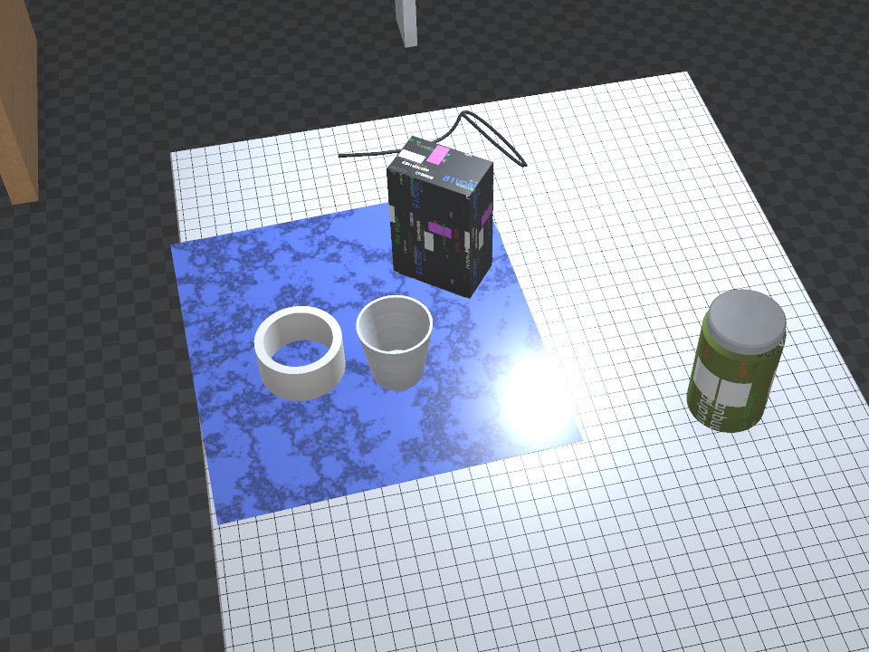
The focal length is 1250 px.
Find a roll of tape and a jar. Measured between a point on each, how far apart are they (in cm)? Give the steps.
Roll of tape: pixel (293, 330), depth ~ 140.0 cm
Jar: pixel (736, 360), depth ~ 122.4 cm
Offset in the image plane ~ 45.5 cm
Depth offset = 140.0 - 122.4 = 17.6 cm
Total distance = sqrt(offset in the image plane**2 + depth offset**2) = sqrt(45.5**2 + 17.6**2) = 48.8 cm
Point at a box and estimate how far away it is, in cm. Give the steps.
Location: (441, 215)
Edge pixels: (389, 216), (492, 218)
Span in the image = sqrt((492 - 389)**2 + (218 - 216)**2) = 103 px
True span ~ 11.6 cm
Distance = focal length * true span / span in the image = 1250 * 11.6 / 103 = 140.8 cm
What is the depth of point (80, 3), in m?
3.40
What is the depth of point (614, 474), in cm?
129.0
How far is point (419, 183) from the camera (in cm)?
134.4
